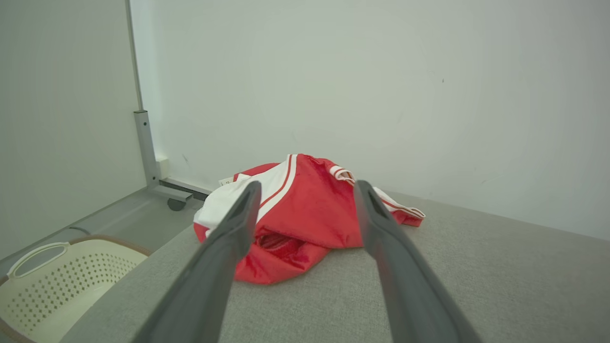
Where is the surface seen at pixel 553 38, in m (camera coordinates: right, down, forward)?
(0.548, -0.277, 0.483)

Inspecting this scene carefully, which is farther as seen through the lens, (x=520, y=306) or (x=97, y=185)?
(x=97, y=185)

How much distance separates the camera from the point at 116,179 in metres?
0.808

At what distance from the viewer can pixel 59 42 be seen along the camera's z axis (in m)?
0.565

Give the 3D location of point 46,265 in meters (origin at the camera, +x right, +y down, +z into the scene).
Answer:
(-0.572, 0.225, 0.487)

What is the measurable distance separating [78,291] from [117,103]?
1.821 feet

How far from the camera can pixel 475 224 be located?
1.180 feet

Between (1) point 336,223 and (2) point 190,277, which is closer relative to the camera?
(2) point 190,277

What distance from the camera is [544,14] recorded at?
0.475 metres

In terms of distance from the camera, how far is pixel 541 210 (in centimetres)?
60.0

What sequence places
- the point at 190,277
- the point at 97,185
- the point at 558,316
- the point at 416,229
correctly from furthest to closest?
1. the point at 97,185
2. the point at 416,229
3. the point at 558,316
4. the point at 190,277

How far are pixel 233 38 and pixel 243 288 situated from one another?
720 mm

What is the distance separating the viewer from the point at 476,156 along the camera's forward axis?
609 mm

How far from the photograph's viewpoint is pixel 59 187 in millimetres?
643

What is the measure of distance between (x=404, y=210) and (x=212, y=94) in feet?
2.401

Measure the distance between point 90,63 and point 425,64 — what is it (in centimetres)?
92.0

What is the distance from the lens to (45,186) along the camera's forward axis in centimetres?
60.9

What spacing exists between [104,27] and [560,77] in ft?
3.911

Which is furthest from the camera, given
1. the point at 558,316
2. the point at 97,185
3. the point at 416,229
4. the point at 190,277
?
the point at 97,185

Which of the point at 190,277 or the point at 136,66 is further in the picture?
the point at 136,66

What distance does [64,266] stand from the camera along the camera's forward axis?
516mm

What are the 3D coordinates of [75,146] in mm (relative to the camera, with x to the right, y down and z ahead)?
(-668, -52, 659)

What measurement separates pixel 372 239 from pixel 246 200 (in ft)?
0.166
